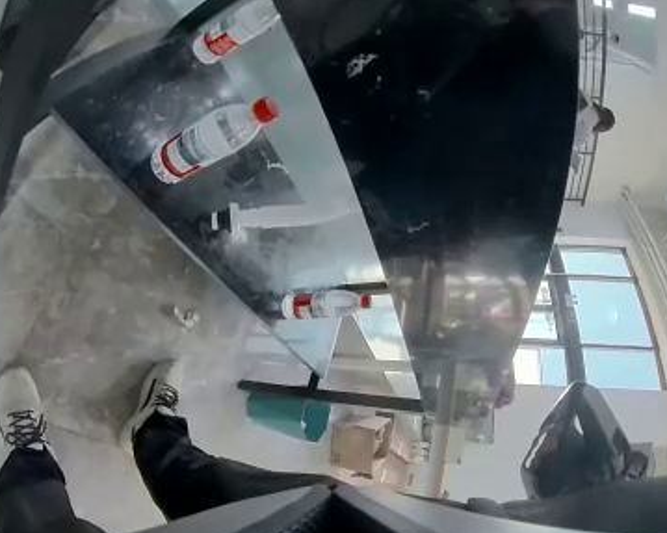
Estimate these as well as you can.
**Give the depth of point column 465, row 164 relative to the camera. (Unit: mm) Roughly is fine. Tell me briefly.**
Maybe 182 millimetres.

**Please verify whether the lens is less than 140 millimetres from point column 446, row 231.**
No

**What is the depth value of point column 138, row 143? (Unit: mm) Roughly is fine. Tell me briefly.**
405 millimetres or so.

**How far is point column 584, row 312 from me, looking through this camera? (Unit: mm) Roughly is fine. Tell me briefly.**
Roughly 3782 millimetres from the viewpoint.

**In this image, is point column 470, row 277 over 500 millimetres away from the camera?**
No

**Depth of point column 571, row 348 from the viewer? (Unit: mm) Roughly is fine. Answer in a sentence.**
The depth is 3534 millimetres.

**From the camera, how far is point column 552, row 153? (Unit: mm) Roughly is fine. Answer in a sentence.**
It's about 155 millimetres away.

